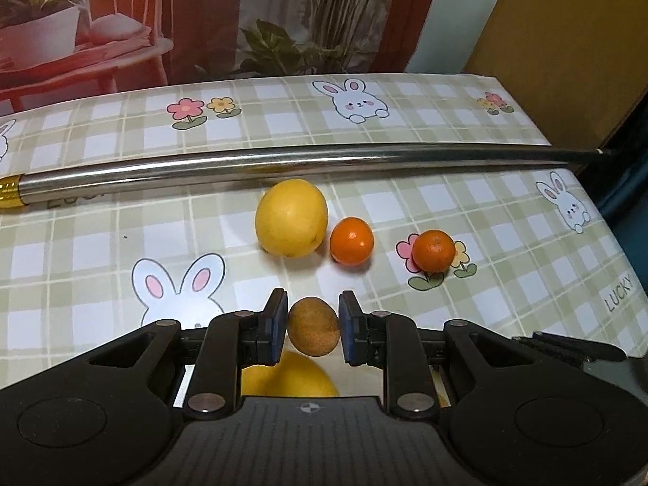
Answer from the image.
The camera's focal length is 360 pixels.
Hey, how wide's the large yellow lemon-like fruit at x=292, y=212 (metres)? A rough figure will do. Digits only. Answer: 0.05
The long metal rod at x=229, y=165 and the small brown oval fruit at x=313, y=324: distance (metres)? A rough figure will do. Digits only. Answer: 0.19
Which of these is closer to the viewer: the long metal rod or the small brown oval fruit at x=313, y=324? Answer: small brown oval fruit
